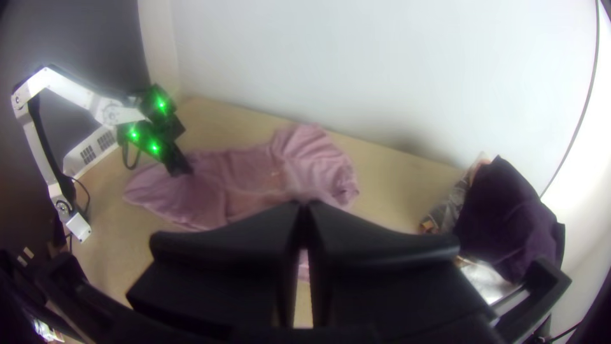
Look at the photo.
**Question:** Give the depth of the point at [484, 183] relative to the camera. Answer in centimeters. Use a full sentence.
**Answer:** Along the camera's viewing axis, the point at [484, 183] is 28.1 cm out.

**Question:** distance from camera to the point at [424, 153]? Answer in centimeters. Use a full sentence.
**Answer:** Seen from the camera, the point at [424, 153] lies at a depth of 65.7 cm.

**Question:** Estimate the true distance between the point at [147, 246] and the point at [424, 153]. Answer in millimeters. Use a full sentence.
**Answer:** A straight line from the point at [147, 246] to the point at [424, 153] would be 809 mm long.

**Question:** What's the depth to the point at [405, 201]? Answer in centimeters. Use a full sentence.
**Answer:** The point at [405, 201] has a depth from the camera of 42.2 cm.

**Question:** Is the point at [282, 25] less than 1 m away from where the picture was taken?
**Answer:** yes

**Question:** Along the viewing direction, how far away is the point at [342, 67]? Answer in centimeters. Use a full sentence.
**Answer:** The distance between the lens and the point at [342, 67] is 64.9 cm.

